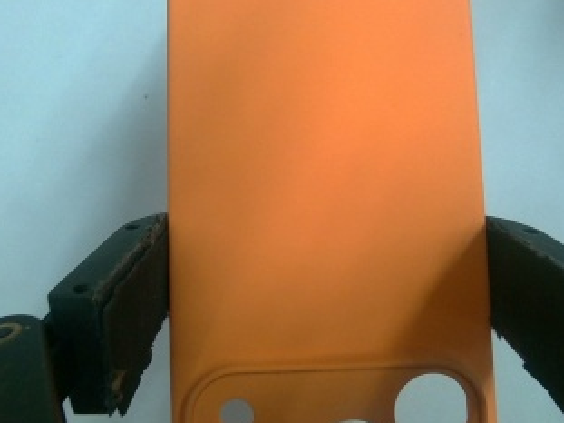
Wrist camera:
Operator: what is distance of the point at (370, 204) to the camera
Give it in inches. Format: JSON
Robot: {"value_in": 3.3}
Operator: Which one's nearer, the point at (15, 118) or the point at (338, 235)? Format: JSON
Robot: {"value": "point at (338, 235)"}
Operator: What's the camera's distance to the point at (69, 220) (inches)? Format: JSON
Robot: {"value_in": 6.1}
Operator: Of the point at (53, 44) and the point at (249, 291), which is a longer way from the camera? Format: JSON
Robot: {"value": "point at (53, 44)"}
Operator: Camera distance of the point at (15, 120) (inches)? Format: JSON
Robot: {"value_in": 6.3}
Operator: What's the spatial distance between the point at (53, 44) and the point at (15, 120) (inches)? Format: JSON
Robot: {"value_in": 1.4}
